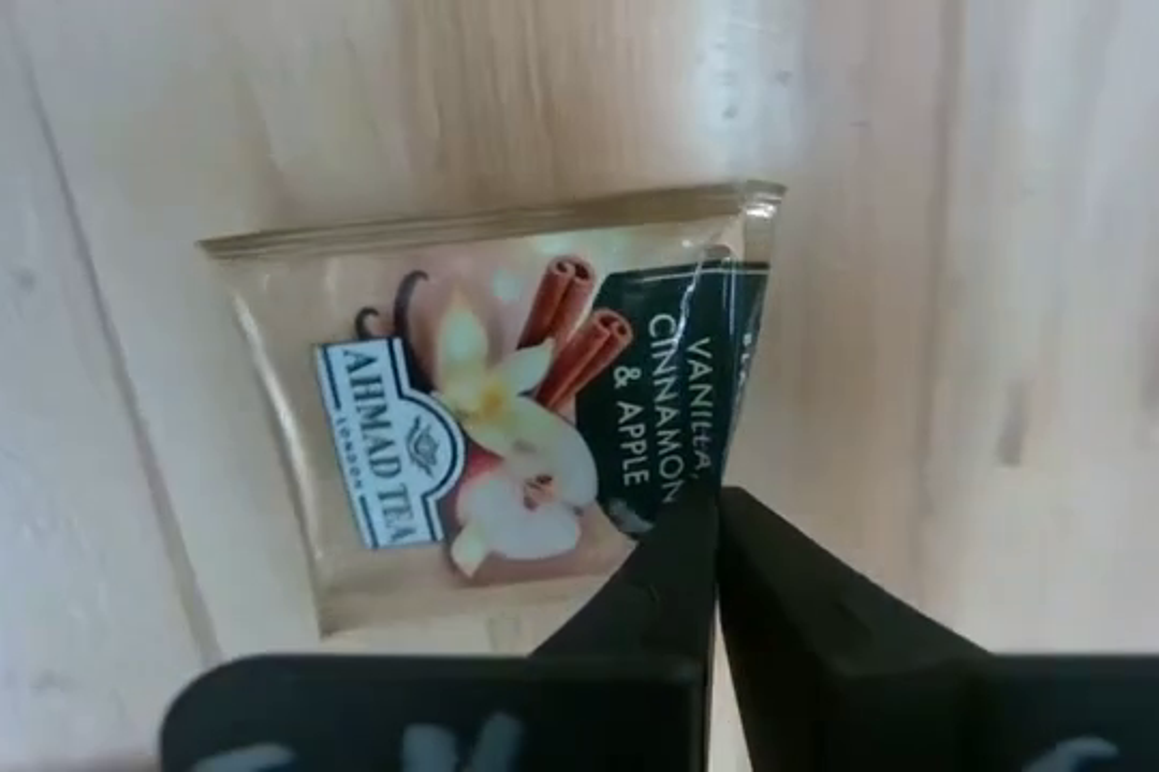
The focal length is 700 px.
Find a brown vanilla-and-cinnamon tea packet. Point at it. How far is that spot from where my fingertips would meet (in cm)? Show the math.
Where the fingertips would meet: at (714, 509), depth ≈ 10.9 cm
Brown vanilla-and-cinnamon tea packet: at (503, 352), depth ≈ 9.8 cm
Ahead = object depth − fingertip depth = 9.8 − 10.9 = -1.1 cm
Right of the fingertips ≈ -3.1 cm
Down from the fingertips ≈ -2.4 cm
Total distance = √(ahead² + right² + down²) = √((-1.1)² + (-3.1)² + (-2.4)²) = 4.1 cm
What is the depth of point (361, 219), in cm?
9.4
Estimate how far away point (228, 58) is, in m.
0.086
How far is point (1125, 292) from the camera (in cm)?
11.4
